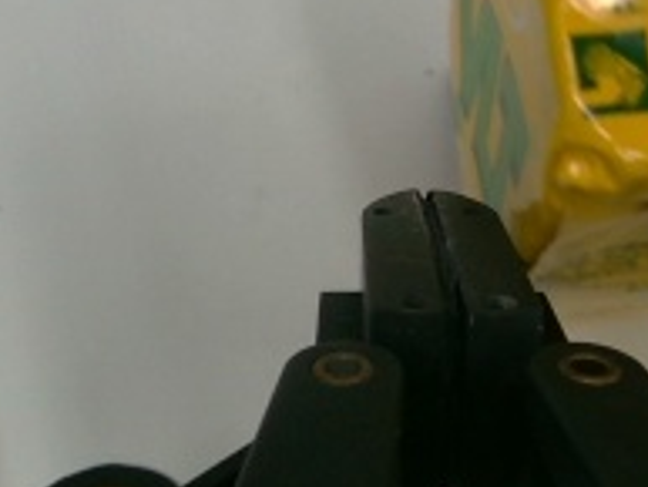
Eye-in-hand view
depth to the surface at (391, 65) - 6.8 inches.
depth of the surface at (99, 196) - 6.9 inches.
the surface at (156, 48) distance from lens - 7.2 inches.
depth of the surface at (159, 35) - 7.2 inches.
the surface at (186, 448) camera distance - 6.3 inches.
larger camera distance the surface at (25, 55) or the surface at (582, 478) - The surface at (25, 55).
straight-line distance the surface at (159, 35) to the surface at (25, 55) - 1.4 inches.
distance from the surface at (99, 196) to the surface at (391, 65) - 3.0 inches.
